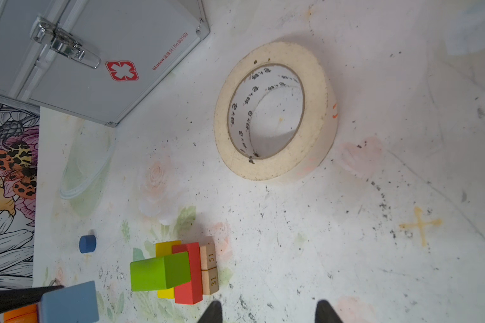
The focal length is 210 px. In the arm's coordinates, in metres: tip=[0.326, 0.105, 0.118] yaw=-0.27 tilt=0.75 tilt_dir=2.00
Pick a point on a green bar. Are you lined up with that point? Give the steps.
Green bar: at (163, 272)
Where the gripper would land if lowered vertically: (330, 261)
Offset right in the image ≈ -0.144 m
Offset up in the image ≈ -0.014 m
Image right, in the arm's axes = (cos(yaw), sin(yaw)) = (cos(-0.27), sin(-0.27)) = (0.964, -0.267)
Image up, in the arm's axes = (-sin(yaw), cos(yaw)) = (0.267, 0.964)
Move = offset right × image right + offset up × image up = -0.144 × (0.964, -0.267) + (-0.014) × (0.267, 0.964) = (-0.143, 0.025) m
Goal = tip + move = (0.326, 0.105) + (-0.143, 0.025) = (0.183, 0.130) m
Distance to move = √((-0.143)² + 0.025²) = 0.145 m
Lined up (within 0.02 m)? 0.145 ≥ 0.02, so no
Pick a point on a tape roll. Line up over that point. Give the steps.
Tape roll: at (281, 69)
Where the gripper would land if lowered vertically: (330, 261)
Offset right in the image ≈ -0.030 m
Offset up in the image ≈ 0.159 m
Image right, in the arm's axes = (cos(yaw), sin(yaw)) = (cos(-0.27), sin(-0.27)) = (0.964, -0.267)
Image up, in the arm's axes = (-sin(yaw), cos(yaw)) = (0.267, 0.964)
Move = offset right × image right + offset up × image up = -0.030 × (0.964, -0.267) + 0.159 × (0.267, 0.964) = (0.014, 0.161) m
Goal = tip + move = (0.326, 0.105) + (0.014, 0.161) = (0.340, 0.266) m
Distance to move = √(0.014² + 0.161²) = 0.162 m
Lined up before the move (within 0.02 m)? 0.162 ≥ 0.02, so no
